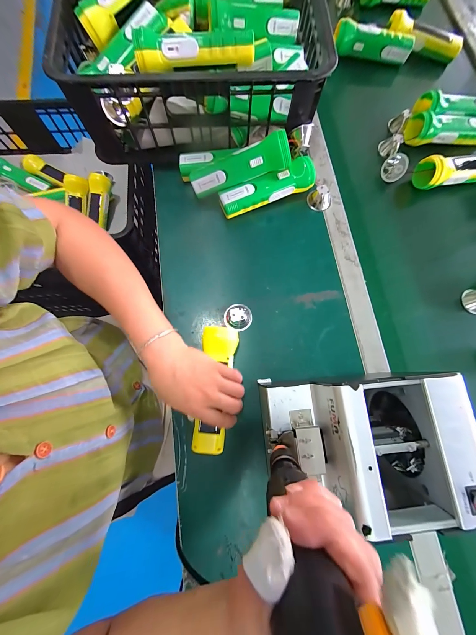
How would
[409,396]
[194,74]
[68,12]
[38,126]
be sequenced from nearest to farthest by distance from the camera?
[409,396]
[194,74]
[68,12]
[38,126]

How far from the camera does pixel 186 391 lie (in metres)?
0.277

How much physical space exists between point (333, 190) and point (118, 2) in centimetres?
42.2

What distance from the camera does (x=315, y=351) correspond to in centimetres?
36.6

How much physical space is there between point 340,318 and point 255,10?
573 millimetres

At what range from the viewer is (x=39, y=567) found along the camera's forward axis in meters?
0.173

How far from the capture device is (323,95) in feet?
2.140

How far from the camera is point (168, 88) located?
333 mm

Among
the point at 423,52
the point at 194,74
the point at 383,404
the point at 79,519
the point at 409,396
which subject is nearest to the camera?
the point at 79,519

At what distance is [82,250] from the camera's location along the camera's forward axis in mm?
272

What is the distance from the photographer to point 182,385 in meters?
0.277

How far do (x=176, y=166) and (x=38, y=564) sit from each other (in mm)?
529

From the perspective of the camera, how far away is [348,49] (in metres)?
0.525

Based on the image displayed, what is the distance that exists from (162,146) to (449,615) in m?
0.785

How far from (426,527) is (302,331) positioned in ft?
0.792

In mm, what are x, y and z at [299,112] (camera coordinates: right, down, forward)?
(99, -330, 382)

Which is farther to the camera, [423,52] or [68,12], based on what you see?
[423,52]

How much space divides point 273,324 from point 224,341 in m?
0.099

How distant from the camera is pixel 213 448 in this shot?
0.992 ft

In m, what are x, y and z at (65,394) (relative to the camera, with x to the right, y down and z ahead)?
(-0.167, 0.075, 0.229)

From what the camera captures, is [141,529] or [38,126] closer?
[141,529]

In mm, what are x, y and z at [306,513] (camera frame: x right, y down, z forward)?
(37, 106, 129)

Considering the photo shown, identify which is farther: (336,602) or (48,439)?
(48,439)
